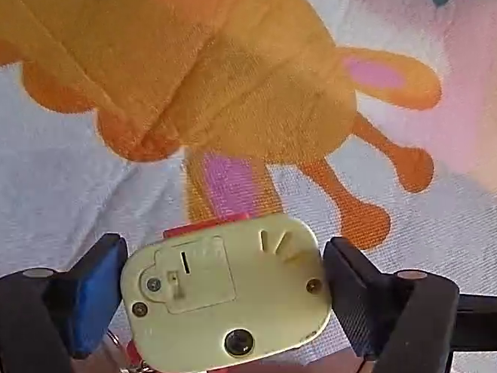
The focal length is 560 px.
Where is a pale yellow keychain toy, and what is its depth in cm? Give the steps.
Position in the image: (224, 303)
Endpoints: (129, 324), (325, 275)
Apparent size = √((325 - 129)² + (324 - 275)²) = 202 px
True size ≈ 4.5 cm
Distance = focal length × true size / apparent size = 560 × 4.5 / 202 = 12.5 cm
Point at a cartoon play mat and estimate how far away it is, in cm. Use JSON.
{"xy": [140, 26], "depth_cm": 28.1}
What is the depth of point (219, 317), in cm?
11.8
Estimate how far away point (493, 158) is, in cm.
29.5
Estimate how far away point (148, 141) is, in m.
0.24
